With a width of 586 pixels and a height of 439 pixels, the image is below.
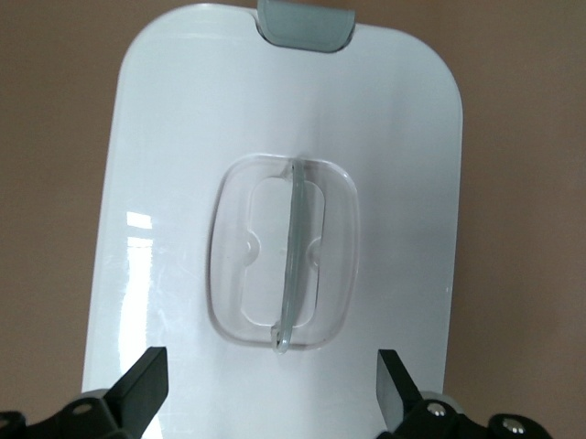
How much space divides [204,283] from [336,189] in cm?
11.1

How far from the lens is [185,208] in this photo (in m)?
0.24

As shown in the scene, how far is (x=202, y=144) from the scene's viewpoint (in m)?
0.24

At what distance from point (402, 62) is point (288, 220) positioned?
5.65 inches

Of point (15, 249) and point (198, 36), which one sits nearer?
point (198, 36)

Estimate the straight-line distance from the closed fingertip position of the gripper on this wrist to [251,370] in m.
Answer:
0.08

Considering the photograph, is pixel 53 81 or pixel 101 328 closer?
pixel 101 328

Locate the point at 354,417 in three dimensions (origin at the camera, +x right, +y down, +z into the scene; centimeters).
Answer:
(4.0, 13.3, 24.1)

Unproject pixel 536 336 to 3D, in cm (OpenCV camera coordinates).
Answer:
(25.8, 12.1, 37.8)

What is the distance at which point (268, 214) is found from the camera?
0.804 feet

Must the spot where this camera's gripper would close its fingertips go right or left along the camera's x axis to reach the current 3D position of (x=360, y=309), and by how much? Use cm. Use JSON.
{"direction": "right", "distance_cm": 5.5}

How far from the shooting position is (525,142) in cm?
37.2

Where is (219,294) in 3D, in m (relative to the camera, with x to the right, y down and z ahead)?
(-0.051, 0.047, 0.238)

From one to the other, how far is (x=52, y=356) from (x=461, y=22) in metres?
0.55

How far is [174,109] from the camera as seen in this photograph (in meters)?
0.24

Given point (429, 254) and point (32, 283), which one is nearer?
point (429, 254)

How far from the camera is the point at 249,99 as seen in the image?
9.77 inches

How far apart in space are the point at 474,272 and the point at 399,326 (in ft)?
0.57

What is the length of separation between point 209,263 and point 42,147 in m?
0.26

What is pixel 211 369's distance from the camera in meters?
0.24

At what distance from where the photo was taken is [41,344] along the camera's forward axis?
363 mm

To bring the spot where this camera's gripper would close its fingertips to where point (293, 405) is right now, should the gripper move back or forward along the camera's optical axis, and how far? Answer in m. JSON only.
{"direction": "forward", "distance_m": 0.074}

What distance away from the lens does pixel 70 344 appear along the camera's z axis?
0.36m

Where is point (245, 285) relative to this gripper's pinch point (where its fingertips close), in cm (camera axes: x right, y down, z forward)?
(-2.4, -2.0, 7.6)

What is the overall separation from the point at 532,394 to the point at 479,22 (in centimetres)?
40.2
